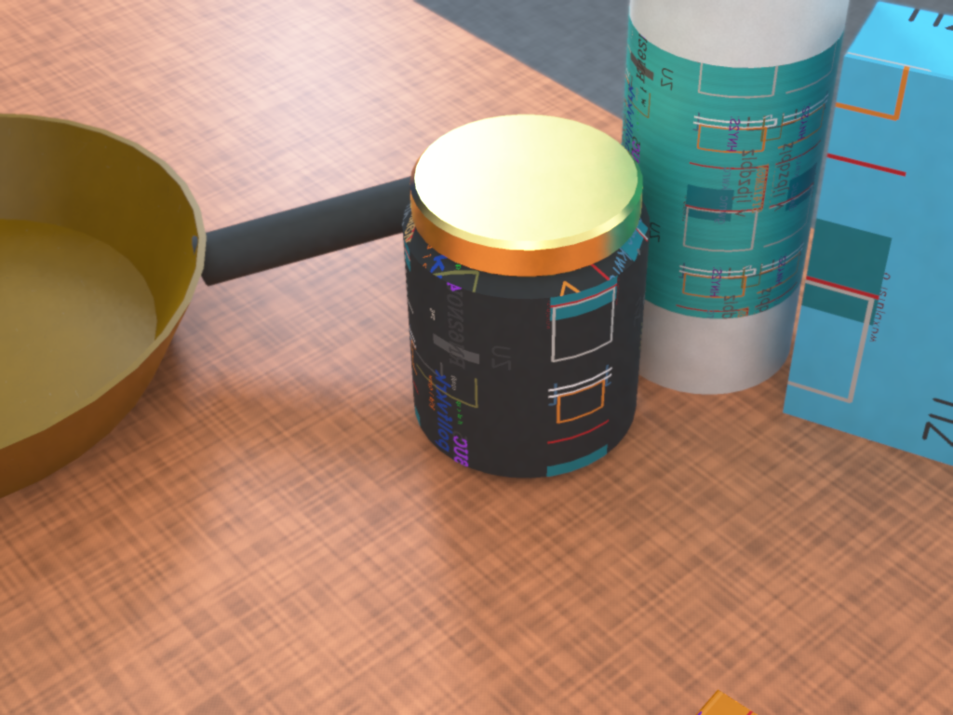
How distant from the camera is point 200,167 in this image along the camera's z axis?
70.8 cm

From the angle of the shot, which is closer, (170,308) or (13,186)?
(170,308)

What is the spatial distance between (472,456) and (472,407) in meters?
0.026

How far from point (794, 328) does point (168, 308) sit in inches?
10.43

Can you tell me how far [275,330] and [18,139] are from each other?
0.537ft

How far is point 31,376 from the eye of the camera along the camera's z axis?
1.928 feet

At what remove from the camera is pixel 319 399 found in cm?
58.0

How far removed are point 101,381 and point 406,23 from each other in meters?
0.324

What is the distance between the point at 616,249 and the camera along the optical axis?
0.486 m

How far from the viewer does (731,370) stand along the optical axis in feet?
1.871

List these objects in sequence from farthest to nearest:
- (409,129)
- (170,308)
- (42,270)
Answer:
(409,129) > (42,270) > (170,308)

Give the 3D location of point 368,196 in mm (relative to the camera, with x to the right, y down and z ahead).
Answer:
(-45, -66, 586)

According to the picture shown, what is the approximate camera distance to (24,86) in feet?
2.524

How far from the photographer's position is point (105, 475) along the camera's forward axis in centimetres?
55.0

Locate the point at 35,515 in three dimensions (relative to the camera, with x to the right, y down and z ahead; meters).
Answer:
(-0.166, 0.059, 0.535)

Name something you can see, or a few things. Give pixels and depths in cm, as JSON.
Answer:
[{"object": "jar", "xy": [526, 293], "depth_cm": 47.9}]

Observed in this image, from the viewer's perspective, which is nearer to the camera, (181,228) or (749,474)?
(749,474)

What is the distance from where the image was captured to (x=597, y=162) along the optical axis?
503 mm
